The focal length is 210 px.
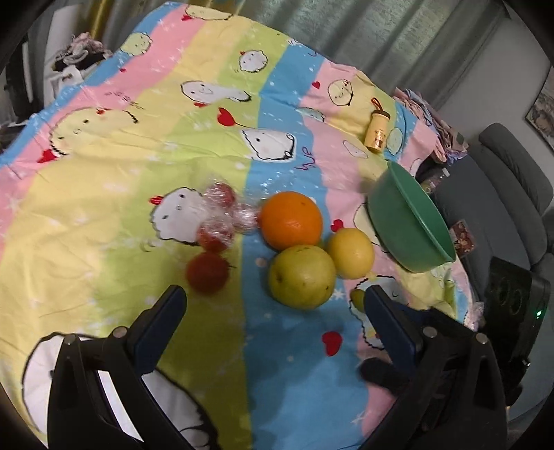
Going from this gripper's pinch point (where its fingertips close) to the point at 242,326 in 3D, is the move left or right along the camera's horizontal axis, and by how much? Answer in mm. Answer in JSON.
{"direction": "left", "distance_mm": 27}

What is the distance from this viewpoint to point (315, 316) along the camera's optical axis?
7.28 inches

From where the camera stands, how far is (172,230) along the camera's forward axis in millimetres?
173

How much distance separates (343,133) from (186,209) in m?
0.54

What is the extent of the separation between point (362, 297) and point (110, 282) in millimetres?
244

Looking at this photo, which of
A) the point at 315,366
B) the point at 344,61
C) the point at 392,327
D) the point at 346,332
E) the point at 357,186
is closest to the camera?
the point at 392,327

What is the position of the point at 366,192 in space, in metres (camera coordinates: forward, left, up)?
(0.363, -0.163, 0.061)

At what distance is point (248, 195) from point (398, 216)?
0.664 ft

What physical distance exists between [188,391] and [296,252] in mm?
132

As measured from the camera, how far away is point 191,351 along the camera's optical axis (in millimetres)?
119

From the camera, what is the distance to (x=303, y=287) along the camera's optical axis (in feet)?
0.51

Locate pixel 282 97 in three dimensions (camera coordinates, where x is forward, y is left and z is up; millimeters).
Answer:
(531, -12, 372)

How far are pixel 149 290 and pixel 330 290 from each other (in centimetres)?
14.2

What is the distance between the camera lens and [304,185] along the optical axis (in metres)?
0.30

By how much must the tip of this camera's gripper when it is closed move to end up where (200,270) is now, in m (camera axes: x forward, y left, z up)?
(0.018, 0.058, 0.002)

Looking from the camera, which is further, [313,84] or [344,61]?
[344,61]

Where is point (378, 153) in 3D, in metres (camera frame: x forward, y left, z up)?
(0.622, -0.335, 0.244)

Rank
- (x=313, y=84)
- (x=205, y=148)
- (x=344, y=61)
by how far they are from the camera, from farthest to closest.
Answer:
(x=344, y=61)
(x=313, y=84)
(x=205, y=148)

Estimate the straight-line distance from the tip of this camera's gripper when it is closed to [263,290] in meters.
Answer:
0.06

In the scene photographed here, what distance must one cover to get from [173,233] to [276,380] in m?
0.15

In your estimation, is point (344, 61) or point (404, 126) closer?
point (404, 126)

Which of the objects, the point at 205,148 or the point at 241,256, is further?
the point at 205,148

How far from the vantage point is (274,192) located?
27.2cm

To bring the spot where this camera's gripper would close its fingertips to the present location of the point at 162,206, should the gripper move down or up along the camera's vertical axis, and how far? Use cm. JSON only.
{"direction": "up", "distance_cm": 5.4}

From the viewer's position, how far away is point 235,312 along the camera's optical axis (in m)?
0.15

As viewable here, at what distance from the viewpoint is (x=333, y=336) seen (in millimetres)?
179

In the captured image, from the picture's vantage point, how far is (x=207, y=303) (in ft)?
0.49
